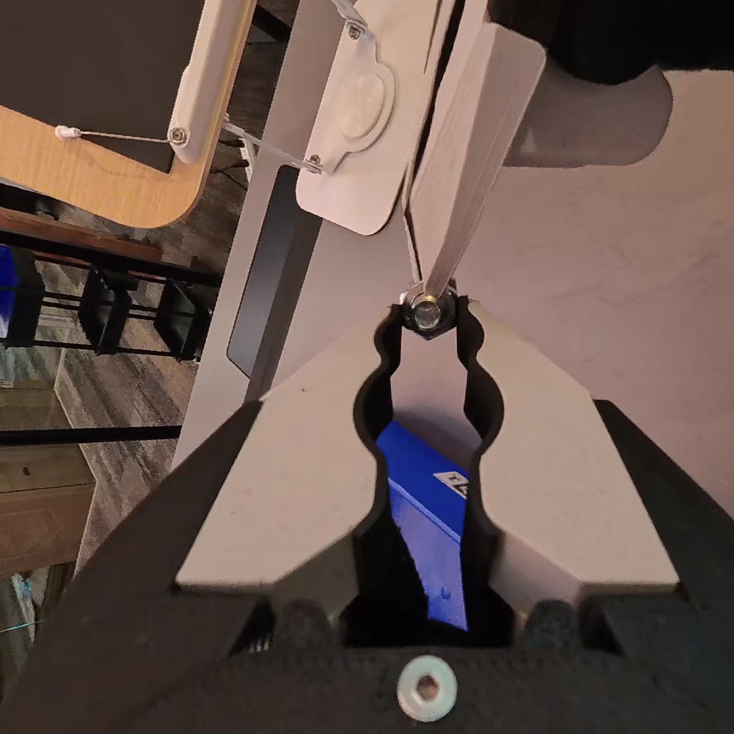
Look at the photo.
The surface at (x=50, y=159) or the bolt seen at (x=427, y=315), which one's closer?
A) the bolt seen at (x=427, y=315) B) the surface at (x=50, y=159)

A) the bolt seen at (x=427, y=315)

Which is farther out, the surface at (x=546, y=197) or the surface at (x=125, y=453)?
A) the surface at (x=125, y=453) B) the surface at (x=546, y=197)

A) the surface at (x=125, y=453)

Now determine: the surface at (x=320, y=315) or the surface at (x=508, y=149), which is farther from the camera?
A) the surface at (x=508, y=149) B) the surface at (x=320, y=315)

B) the surface at (x=320, y=315)

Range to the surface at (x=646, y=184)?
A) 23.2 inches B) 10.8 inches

B) 10.8 inches

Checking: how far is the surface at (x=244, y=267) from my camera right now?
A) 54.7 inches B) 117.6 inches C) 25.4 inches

C) 25.4 inches

